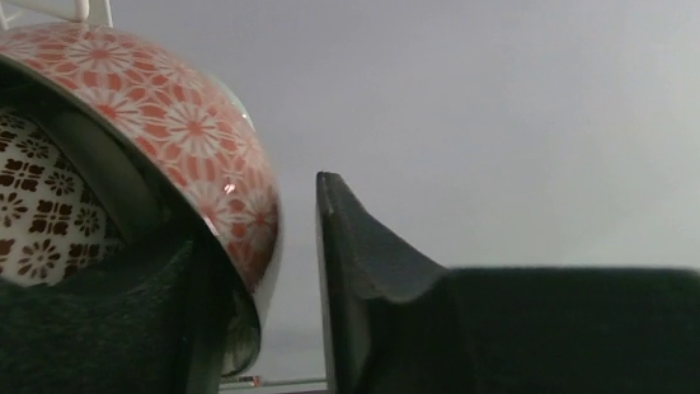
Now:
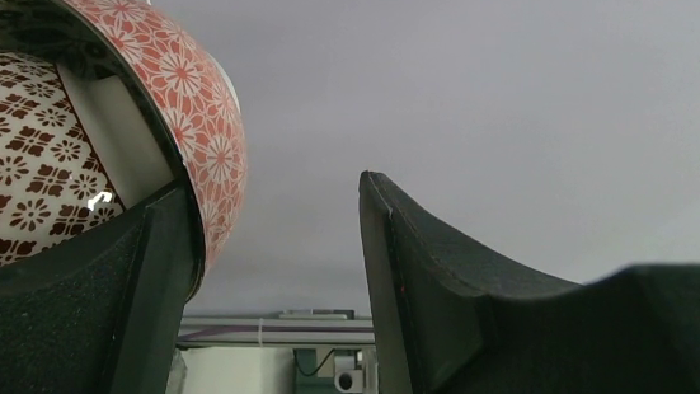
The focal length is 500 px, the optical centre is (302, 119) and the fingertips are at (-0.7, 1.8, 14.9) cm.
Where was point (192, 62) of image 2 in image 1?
[203, 107]
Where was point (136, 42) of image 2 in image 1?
[131, 102]
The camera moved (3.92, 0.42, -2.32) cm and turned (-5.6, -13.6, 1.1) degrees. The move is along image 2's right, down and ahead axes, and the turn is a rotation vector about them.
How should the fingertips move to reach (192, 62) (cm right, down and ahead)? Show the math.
Same point in image 1: (203, 107)
Lens distortion: small
With the camera's turn undone = (203, 107) rotated by (5.6, 13.6, -1.1) degrees = (322, 59)
Parallax in x = 322 − 192 = 130 px
Pixels from centre = 322 − 302 = 20 px
Depth = (focal length × move right − pixels from centre × move ahead) ÷ parallax = (500 × 3.92 − 20 × (-2.32)) ÷ 130 = (1960 − (-46.4)) ÷ 130 = 2006.4 ÷ 130 = 15.4 cm
Right of the camera = (x − centre x) × depth ÷ focal length = (192 − 302) × 15.4 ÷ 500 = -3.4 cm
Down from the camera = (y − centre y) × depth ÷ focal length = (62 − 119) × 15.4 ÷ 500 = -1.8 cm
From the fingertips = (right, down, depth) − fingertips = (-3.4, -1.8, 15.4) − (-0.7, 1.8, 14.9) = (-2.7, -3.6, 0.5) cm
If I closed now, would that point be between the fingertips? no
